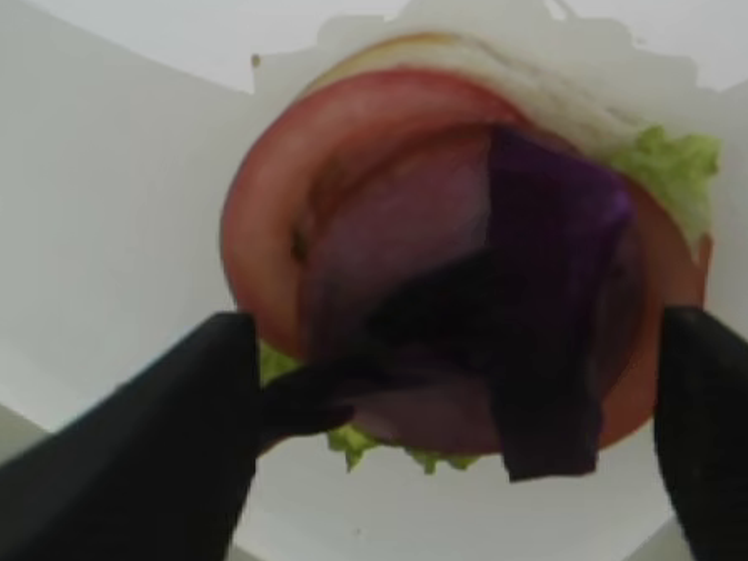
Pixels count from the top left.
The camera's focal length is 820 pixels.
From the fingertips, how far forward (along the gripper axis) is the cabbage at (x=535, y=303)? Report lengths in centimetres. About 0.5 centimetres.
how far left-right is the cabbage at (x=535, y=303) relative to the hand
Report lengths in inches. 0.5 inches to the right.
